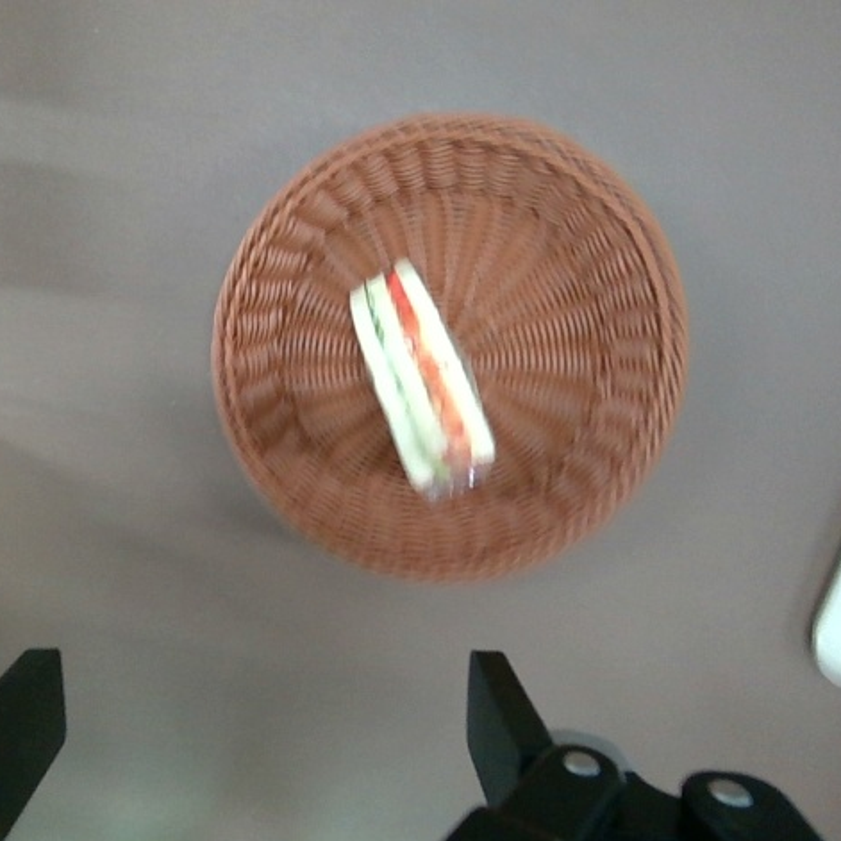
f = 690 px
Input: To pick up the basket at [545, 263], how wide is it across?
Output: 290 millimetres
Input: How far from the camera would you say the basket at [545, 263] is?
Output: 452 millimetres
